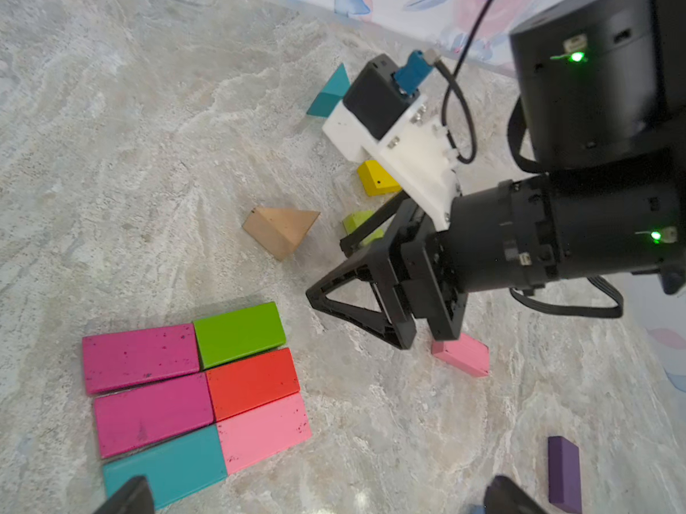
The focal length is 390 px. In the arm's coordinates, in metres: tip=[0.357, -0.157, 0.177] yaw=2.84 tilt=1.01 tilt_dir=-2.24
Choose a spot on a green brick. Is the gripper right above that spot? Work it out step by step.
Green brick: at (239, 333)
Spot straight below the gripper: (190, 478)
Gap right in the image ≈ 0.020 m
Gap up in the image ≈ 0.080 m
Image right, in the arm's axes = (cos(yaw), sin(yaw)) = (cos(2.84), sin(2.84)) = (-0.955, 0.297)
Image up, in the arm's axes = (-sin(yaw), cos(yaw)) = (-0.297, -0.955)
Move = gap right × image right + gap up × image up = 0.020 × (-0.955, 0.297) + 0.080 × (-0.297, -0.955) = (-0.043, -0.070) m
New position = tip + move = (0.357, -0.157) + (-0.043, -0.070) = (0.314, -0.227) m
Length of the move = √((-0.043)² + (-0.070)²) = 0.082 m
Lined up (within 0.02 m)? 0.082 ≥ 0.02, so no
